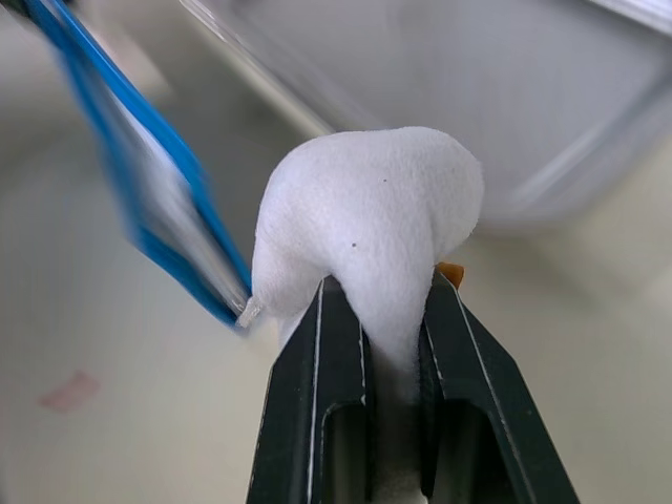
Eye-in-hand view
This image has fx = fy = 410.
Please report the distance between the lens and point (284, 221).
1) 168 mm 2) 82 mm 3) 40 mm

2)

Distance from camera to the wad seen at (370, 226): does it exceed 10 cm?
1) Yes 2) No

2)

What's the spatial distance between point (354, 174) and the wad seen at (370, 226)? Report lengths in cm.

1.1 cm

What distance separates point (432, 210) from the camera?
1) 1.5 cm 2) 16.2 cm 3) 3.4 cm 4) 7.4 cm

4)

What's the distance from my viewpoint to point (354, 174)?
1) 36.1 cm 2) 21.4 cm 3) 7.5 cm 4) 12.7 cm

3)

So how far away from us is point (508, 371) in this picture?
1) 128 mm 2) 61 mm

2)

